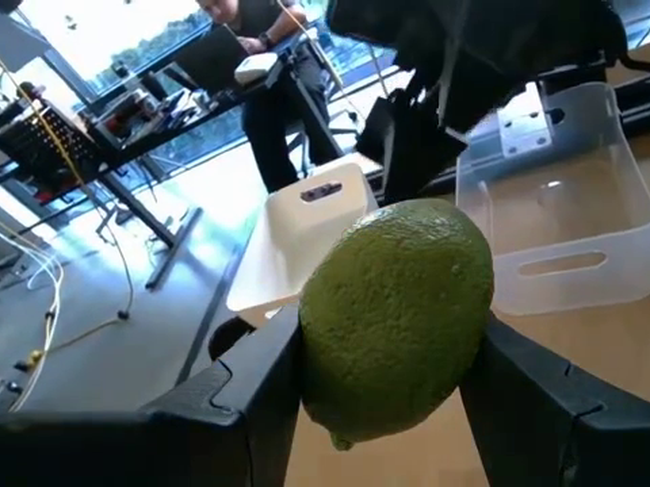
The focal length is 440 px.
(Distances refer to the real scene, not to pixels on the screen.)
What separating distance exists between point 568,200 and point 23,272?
481.0 cm

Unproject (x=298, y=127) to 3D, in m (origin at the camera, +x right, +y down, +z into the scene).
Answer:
(-0.138, -0.617, 2.354)

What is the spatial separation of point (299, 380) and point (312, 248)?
478mm

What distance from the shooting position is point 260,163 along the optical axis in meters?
2.470

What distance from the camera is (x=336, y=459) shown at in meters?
0.347

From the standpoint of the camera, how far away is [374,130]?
0.273 metres

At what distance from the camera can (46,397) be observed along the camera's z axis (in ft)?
7.909

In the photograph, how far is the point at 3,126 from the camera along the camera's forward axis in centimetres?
199.2

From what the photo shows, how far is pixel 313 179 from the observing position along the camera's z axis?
0.539 metres

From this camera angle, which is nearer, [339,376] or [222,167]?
[339,376]

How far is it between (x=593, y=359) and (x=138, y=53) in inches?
137.79

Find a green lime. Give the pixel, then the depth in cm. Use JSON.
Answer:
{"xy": [397, 318], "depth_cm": 8.3}

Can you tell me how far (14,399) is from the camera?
2.493 meters

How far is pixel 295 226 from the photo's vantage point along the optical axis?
0.566m

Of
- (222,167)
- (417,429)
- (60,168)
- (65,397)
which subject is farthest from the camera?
(222,167)

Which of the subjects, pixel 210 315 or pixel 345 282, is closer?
pixel 345 282

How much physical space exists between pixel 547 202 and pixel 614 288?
13.7 centimetres

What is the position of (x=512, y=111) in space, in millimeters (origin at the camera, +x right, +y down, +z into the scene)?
(221, -155, 505)
